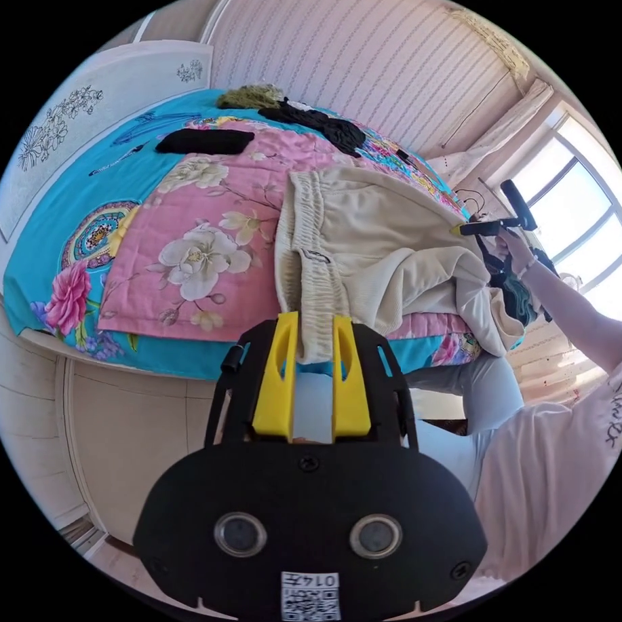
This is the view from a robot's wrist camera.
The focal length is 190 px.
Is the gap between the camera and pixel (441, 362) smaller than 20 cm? Nope
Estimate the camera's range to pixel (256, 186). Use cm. About 35.3 cm
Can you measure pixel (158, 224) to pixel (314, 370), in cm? About 35.2 cm
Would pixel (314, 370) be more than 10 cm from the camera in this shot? Yep
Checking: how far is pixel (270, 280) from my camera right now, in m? About 0.279 m
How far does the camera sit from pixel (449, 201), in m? About 1.051 m
